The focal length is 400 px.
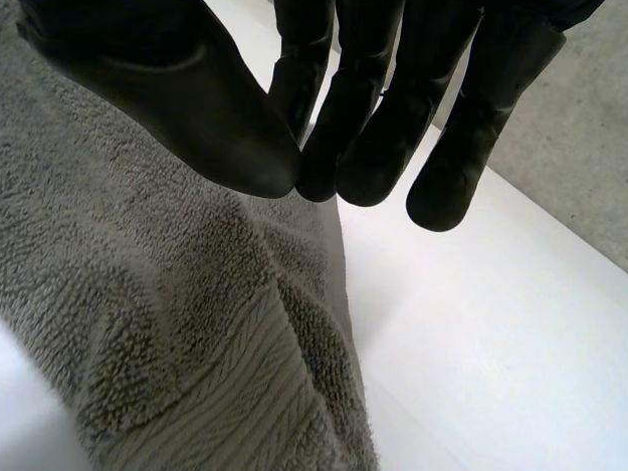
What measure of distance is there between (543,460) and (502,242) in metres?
0.244

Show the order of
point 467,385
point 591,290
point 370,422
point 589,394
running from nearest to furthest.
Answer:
point 370,422 → point 467,385 → point 589,394 → point 591,290

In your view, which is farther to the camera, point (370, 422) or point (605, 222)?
point (605, 222)

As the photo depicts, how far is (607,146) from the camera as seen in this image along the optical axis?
0.559 metres

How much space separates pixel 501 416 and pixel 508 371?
4.1cm

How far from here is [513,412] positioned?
232 mm

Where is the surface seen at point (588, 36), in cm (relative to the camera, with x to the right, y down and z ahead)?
(37.4, -27.1, 53.3)

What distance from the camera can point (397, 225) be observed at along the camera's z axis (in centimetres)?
32.5

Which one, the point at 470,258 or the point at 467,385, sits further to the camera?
the point at 470,258

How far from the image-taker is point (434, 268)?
0.999ft

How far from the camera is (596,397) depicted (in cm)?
28.4

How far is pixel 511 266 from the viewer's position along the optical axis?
0.380 m

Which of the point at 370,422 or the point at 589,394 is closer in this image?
the point at 370,422

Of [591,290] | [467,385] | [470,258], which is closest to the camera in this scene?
[467,385]

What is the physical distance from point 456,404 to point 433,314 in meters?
0.062

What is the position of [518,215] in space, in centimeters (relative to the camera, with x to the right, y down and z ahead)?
(27.1, -2.7, 52.2)

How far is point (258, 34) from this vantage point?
21.60 inches

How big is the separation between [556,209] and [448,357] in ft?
1.620

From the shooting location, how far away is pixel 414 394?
0.673 feet

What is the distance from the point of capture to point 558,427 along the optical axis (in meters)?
0.240

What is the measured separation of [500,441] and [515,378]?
2.25 inches

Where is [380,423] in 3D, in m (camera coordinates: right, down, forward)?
(0.031, 0.087, 0.183)

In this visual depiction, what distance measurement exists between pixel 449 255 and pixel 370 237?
0.085 meters
